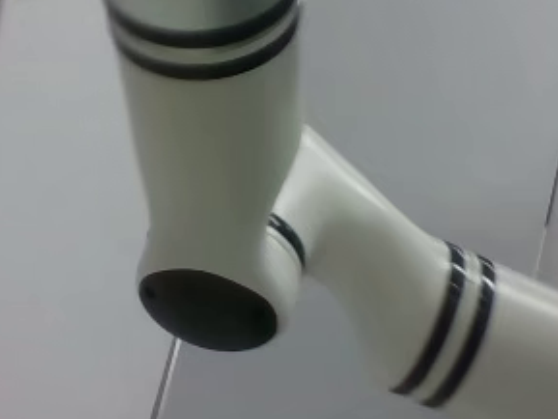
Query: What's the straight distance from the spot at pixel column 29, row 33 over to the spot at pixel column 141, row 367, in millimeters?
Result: 249
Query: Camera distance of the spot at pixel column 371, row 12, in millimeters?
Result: 1446
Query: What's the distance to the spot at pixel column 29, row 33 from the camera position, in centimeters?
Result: 82.5
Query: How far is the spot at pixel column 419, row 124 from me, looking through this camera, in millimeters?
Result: 1398
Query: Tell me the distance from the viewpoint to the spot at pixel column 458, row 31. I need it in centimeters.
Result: 144.0
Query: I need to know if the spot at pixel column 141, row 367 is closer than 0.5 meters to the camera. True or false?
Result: False.
